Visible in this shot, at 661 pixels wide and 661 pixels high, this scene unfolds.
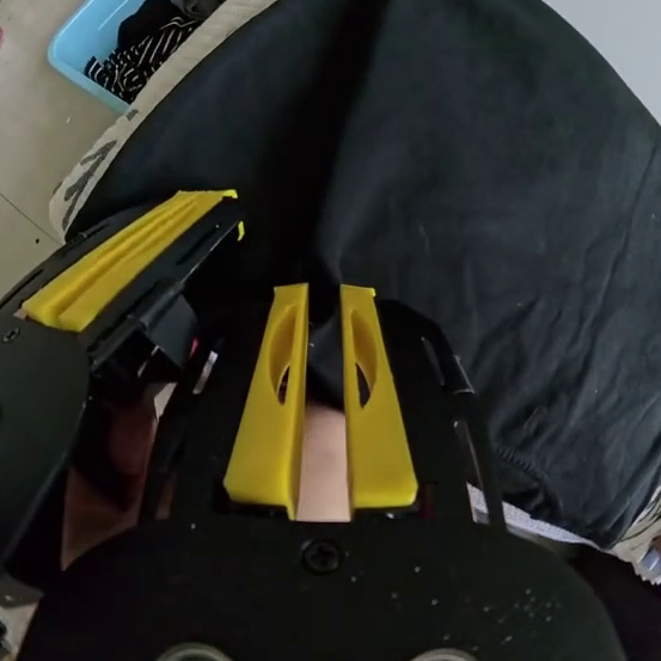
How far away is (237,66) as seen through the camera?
7.05 inches

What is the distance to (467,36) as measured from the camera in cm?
18.5

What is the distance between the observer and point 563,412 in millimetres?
232

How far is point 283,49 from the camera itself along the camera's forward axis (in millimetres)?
184

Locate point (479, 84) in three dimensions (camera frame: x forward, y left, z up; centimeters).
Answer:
(19.1, -11.5, 18.2)

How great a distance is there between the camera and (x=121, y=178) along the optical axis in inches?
6.94

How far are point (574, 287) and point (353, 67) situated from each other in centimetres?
23.7

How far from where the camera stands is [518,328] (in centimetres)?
22.0

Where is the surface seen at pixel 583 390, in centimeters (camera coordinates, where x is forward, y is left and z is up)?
(23.2, -21.4, -5.5)

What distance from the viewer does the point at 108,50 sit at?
46.0 cm

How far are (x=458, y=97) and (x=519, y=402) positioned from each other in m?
0.23

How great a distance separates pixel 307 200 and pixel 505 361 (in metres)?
0.18

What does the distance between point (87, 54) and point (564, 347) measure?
0.94 meters

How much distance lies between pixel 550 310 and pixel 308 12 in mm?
298

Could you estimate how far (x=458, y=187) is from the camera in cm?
19.9

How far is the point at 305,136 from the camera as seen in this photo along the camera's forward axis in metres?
0.19

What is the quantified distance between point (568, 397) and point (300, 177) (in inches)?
10.47

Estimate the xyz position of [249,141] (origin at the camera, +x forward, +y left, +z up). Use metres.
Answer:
(0.189, 0.053, 0.122)
